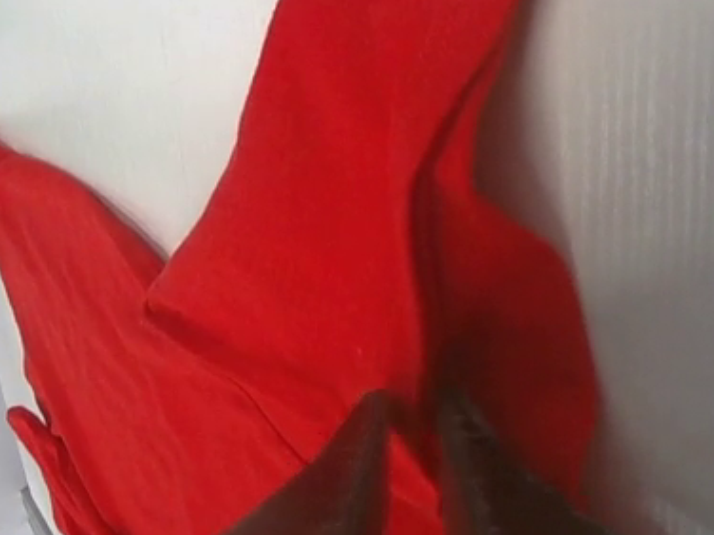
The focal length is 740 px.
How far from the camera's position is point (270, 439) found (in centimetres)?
22.8

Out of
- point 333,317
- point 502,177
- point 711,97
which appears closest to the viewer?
point 711,97

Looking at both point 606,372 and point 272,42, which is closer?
point 606,372

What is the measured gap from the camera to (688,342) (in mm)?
105

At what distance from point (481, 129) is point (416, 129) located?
11 millimetres

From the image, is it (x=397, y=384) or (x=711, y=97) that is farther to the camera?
(x=397, y=384)

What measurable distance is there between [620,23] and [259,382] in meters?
0.141

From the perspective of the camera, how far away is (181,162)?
0.237 metres

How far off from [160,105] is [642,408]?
0.177m

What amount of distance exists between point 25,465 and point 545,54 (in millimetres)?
793

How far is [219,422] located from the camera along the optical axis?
10.24 inches

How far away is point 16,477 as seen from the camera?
822 mm

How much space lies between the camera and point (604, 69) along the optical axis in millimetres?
103

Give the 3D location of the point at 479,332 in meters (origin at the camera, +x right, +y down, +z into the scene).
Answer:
(0.022, 0.012, 0.132)

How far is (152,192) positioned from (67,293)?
0.154 metres

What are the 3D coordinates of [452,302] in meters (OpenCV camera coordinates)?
(0.018, 0.006, 0.134)

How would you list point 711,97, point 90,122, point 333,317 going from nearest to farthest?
point 711,97
point 333,317
point 90,122

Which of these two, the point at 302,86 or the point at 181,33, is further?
the point at 181,33

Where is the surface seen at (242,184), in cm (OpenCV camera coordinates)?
(-2.7, -2.0, 18.1)

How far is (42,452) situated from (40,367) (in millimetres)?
65

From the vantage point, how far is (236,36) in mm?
186

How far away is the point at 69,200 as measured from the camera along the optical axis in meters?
0.343

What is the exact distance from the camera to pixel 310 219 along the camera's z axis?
168 millimetres
